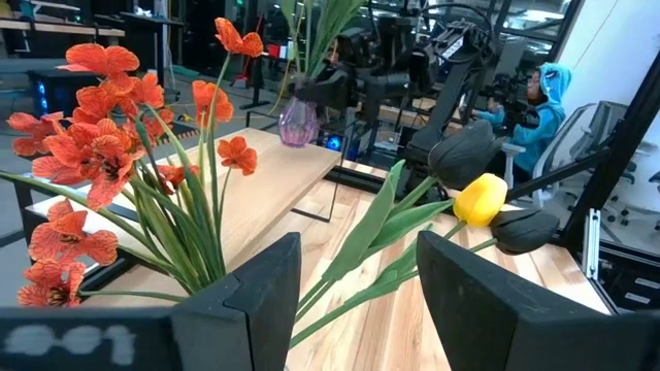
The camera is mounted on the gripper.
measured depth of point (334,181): 87.4 cm
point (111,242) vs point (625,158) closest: point (111,242)
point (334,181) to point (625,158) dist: 62.7 cm
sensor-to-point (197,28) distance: 491.6 cm
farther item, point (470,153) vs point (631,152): point (631,152)
